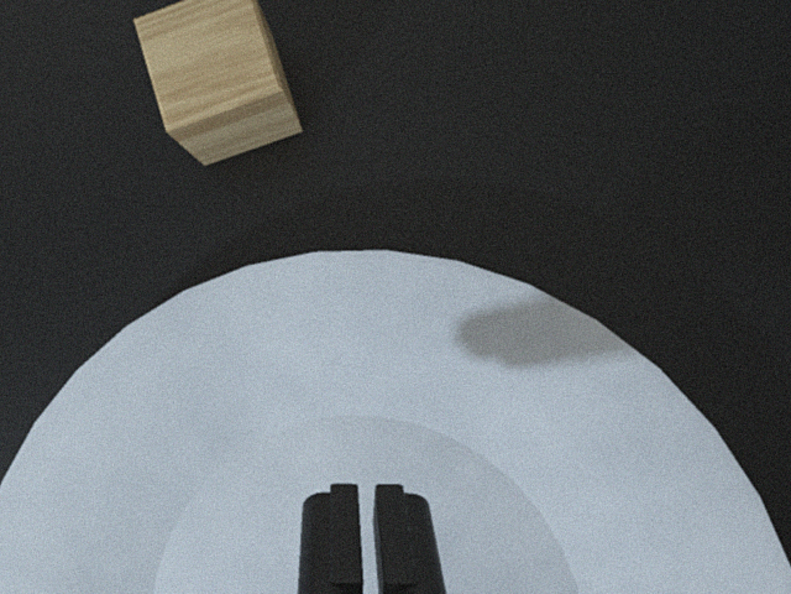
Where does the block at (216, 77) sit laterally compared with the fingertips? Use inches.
left by 1.6
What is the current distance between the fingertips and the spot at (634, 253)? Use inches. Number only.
4.7
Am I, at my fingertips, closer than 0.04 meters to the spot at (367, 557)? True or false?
False.
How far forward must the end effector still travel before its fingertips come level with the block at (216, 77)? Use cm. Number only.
7.7
